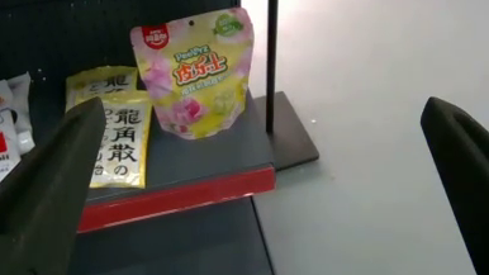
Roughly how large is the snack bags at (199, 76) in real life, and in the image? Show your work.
True span ≈ 16.0 cm
Edge pixels: (146, 87), (249, 66)
Apparent span = √((249 − 146)² + (87 − 66)²) = 105 px
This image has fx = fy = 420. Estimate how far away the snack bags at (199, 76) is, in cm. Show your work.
Distance from the camera = focal length × true span ÷ apparent span = 420 × 16.0 ÷ 105 = 64.0 cm
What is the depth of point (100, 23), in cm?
74.0
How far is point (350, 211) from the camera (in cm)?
116.8
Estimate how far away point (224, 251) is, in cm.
99.8
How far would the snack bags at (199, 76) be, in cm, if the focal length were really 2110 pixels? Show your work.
Distance from the camera = focal length × true span ÷ apparent span = 2110 × 16.0 ÷ 105 = 321.5 cm
